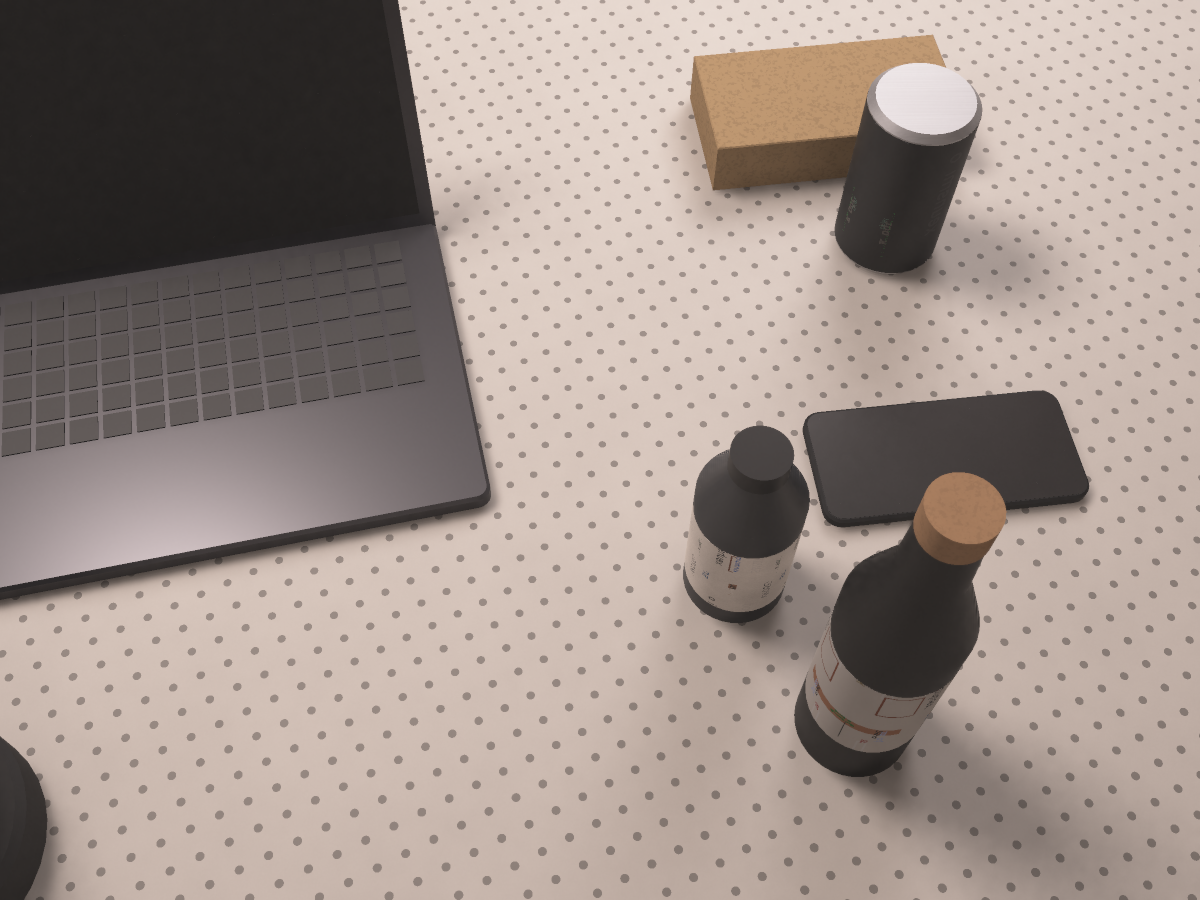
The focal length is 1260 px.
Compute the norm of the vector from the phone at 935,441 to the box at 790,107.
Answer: My estimate is 0.252 metres.
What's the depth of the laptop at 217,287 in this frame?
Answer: That's 0.787 metres.
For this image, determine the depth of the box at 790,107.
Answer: Estimated at 0.836 metres.
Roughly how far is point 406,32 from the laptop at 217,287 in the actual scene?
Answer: The distance is about 0.267 metres.
